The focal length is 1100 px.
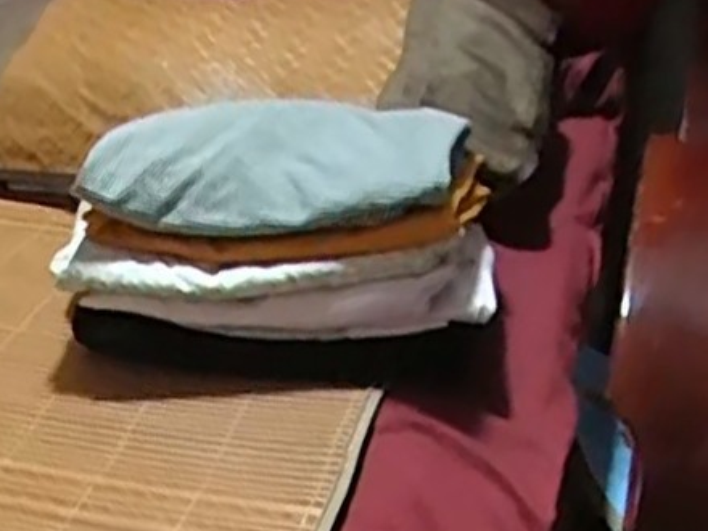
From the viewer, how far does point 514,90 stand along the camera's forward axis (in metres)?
1.01

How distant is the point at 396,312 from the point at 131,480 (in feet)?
0.68

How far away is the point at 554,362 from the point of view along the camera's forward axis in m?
0.79

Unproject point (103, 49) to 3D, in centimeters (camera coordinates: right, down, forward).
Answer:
(-25.2, -21.9, 109.6)

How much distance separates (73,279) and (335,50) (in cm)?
42.7

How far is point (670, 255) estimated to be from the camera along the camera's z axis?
0.69 m

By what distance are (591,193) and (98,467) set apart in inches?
21.16

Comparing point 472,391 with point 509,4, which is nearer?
point 472,391

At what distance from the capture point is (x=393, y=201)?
72.3 centimetres

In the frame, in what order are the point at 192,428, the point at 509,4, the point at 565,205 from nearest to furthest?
1. the point at 192,428
2. the point at 565,205
3. the point at 509,4

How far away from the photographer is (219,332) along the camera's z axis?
2.454ft

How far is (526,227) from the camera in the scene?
2.962 ft

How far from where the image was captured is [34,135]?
3.400 feet

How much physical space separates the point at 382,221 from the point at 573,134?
0.41m

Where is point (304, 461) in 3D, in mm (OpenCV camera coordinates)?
(-30, 120, 670)

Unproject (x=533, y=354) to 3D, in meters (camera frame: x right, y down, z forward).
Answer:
(0.124, 0.063, 0.784)

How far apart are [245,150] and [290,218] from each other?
0.07 metres

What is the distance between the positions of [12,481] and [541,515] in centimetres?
32.7

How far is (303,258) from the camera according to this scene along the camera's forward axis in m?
0.74

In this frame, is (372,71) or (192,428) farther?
(372,71)

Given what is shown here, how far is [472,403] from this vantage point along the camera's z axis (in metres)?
0.73

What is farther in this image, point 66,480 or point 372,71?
point 372,71

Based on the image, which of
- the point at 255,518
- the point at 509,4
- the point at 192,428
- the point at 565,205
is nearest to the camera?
the point at 255,518
